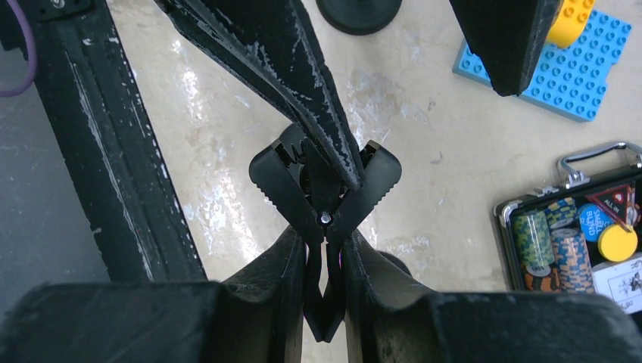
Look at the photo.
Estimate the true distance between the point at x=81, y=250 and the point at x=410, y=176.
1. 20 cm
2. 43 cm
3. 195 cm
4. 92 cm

2. 43 cm

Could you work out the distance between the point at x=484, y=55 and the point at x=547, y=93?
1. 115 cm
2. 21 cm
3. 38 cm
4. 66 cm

3. 38 cm

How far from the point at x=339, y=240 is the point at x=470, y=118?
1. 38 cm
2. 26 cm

1. 38 cm

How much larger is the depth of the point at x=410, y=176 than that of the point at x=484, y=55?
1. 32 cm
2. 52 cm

1. 32 cm

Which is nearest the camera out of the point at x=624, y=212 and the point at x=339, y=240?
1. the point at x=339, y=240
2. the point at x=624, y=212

1. the point at x=339, y=240

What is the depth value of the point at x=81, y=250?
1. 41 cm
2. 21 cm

1. 41 cm

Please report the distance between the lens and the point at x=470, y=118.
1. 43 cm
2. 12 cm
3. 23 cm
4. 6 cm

1. 43 cm

